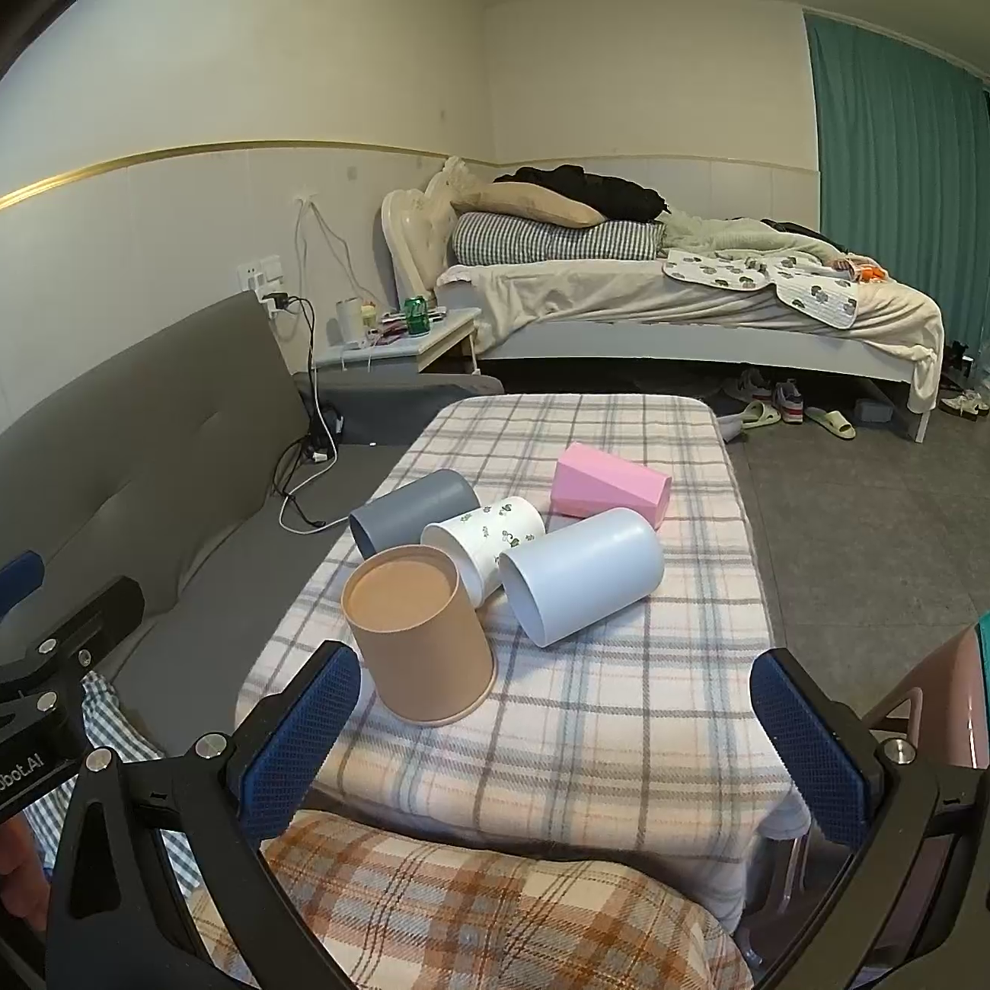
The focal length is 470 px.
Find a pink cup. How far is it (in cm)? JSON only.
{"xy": [608, 486], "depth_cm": 40.0}
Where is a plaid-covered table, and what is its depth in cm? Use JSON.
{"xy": [633, 724], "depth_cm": 26.6}
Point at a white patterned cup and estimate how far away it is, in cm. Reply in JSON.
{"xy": [493, 538], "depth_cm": 34.2}
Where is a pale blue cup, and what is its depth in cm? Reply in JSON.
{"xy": [584, 576], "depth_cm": 30.0}
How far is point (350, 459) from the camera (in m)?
1.02
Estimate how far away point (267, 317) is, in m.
0.94
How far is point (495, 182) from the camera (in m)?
1.76
